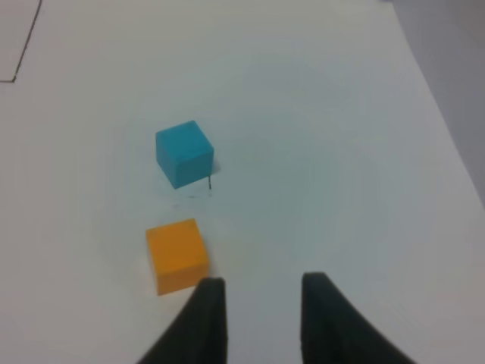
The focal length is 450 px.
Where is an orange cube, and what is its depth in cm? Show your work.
Location: (176, 254)
Opposite edges: (171, 224), (186, 287)
Span in the image = √((186 - 171)² + (287 - 224)²) = 65 px
Physical span ≈ 5.2 cm
Depth = focal length × physical span / span in the image = 450 × 5.2 / 65 = 36.0 cm
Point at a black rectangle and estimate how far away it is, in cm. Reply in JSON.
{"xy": [23, 54], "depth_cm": 53.1}
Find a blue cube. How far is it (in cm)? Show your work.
Location: (184, 152)
Opposite edges: (175, 125), (194, 181)
Span in the image = √((194 - 175)² + (181 - 125)²) = 59 px
Physical span ≈ 5.6 cm
Depth = focal length × physical span / span in the image = 450 × 5.6 / 59 = 42.7 cm
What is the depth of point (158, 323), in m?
0.355
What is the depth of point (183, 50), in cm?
56.8
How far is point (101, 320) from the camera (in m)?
0.351
